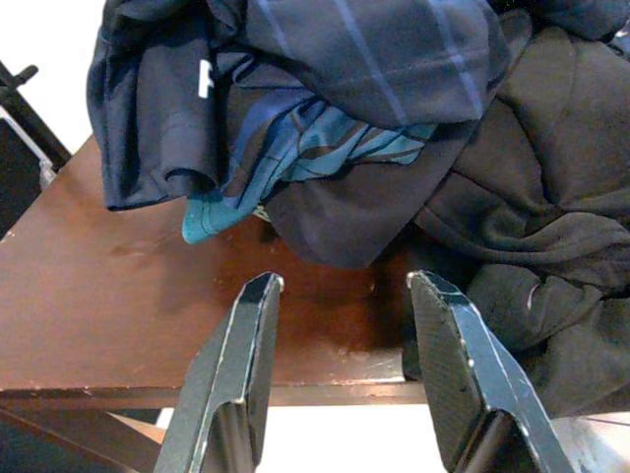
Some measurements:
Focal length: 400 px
what is distance of the surface at (213, 127) to the camera
Tell me briefly. I'd estimate 19.3 cm.
From this vantage point, how far off is the surface at (417, 176)? Tell me briefly. 19.4 cm from the camera.
distance from the surface at (435, 152) to the surface at (213, 86)? Tell me briefly. Roughly 11.0 cm.
which one is more distant the surface at (457, 150) or the surface at (488, 33)
Tell me briefly. The surface at (457, 150) sits farther back.
What is the true 3D distance from the surface at (566, 107) to the surface at (457, 150)? Tell me briefly. My estimate is 5.4 cm.
Give me the range from the camera to the surface at (435, 152). Tell me briefly. I'd estimate 18.8 cm.
Please determine how far apart the surface at (417, 176) and the surface at (213, 127) are. Tell me briefly. ~10.1 cm
What depth does the camera see the surface at (213, 86) at? Tell me briefly. Roughly 19.2 cm from the viewpoint.
